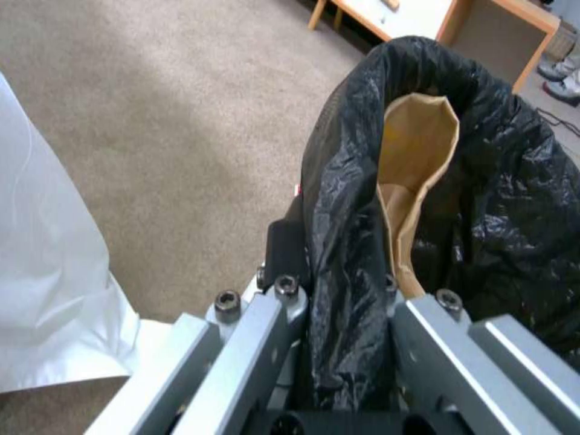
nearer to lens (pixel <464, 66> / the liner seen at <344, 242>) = liner seen at <344, 242>
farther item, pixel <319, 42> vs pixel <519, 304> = pixel <319, 42>
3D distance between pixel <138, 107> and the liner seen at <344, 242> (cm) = 82
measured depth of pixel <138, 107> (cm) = 76
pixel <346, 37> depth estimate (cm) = 151
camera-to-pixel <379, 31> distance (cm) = 120
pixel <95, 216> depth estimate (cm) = 56
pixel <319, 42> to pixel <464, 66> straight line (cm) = 133
